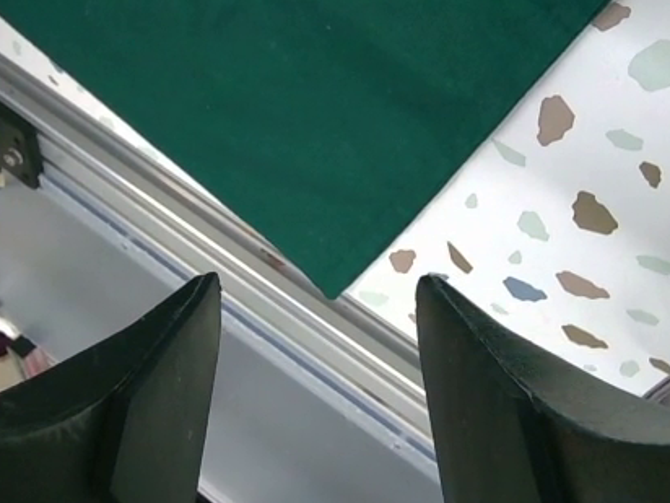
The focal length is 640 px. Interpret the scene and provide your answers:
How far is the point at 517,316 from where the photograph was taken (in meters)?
0.294

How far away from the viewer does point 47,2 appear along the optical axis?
0.326 metres

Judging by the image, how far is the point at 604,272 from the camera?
249mm

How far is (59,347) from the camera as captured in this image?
797mm

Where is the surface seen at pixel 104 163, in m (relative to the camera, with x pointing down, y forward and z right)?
(-0.058, 0.414, -0.151)

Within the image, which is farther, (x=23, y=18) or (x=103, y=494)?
(x=23, y=18)

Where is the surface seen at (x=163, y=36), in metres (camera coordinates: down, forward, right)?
(-0.101, 0.293, -0.081)

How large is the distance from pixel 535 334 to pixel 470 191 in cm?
8.1

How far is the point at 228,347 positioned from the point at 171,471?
40.2 cm

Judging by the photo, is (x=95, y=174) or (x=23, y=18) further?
(x=95, y=174)

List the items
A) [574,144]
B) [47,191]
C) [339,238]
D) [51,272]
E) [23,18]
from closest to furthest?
[574,144]
[339,238]
[23,18]
[47,191]
[51,272]

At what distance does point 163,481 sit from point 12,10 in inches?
13.52

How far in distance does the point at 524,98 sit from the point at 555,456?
17.5 centimetres

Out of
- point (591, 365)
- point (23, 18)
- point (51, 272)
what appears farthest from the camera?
point (51, 272)

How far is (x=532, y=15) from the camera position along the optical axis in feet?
0.621

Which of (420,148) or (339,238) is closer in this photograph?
(420,148)

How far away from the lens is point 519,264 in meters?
0.271

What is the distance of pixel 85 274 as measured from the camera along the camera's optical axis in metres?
0.568

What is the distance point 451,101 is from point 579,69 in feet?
0.152

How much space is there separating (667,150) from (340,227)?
0.155 m

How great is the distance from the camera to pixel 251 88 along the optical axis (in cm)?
28.4

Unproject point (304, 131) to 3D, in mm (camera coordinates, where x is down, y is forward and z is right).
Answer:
(-54, 283, -13)

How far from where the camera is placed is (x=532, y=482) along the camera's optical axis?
6.9 cm
